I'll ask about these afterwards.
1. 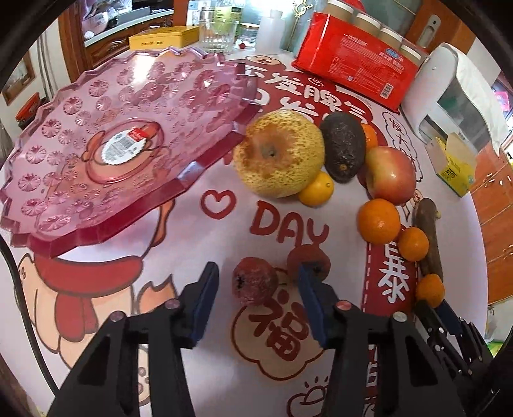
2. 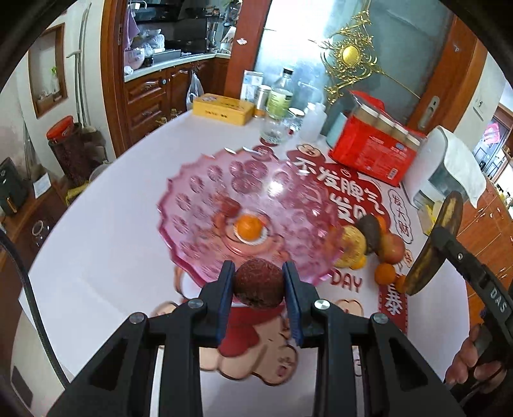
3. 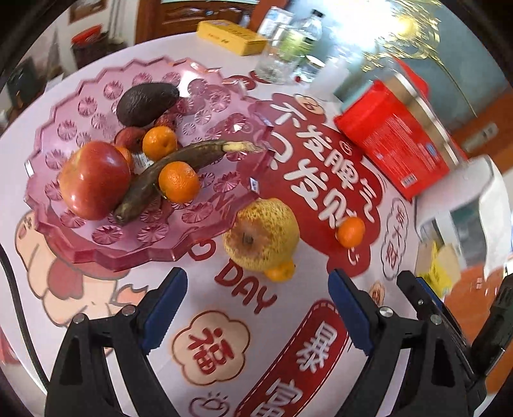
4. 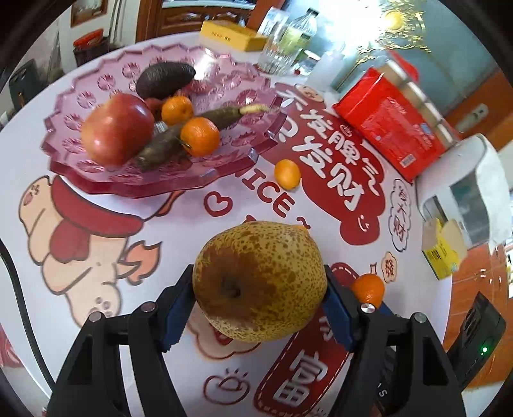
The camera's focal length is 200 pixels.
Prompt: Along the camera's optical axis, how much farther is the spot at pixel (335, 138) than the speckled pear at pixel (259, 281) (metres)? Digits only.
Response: 0.264

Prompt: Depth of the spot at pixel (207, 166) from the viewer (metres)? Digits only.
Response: 0.151

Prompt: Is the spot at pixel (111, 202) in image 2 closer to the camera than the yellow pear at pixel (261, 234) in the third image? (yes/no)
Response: no

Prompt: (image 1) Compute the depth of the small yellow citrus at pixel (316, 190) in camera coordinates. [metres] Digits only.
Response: 0.154

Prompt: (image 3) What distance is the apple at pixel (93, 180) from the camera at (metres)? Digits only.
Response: 0.106

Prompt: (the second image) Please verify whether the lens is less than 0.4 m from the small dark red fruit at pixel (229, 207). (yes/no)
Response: yes

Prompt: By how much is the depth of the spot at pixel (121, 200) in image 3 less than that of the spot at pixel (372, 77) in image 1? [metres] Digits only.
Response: 0.159

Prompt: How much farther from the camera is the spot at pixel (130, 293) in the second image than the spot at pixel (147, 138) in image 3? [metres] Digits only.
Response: 0.050

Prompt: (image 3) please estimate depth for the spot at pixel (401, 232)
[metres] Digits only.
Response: 0.357

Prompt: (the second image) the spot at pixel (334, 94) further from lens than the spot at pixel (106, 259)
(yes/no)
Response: yes

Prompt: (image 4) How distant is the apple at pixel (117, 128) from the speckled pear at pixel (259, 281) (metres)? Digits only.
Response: 0.145

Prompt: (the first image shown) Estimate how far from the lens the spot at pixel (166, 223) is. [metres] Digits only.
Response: 0.149

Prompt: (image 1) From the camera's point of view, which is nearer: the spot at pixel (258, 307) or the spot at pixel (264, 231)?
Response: spot at pixel (258, 307)

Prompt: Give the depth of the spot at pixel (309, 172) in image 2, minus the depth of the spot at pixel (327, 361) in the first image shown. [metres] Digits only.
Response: 0.358

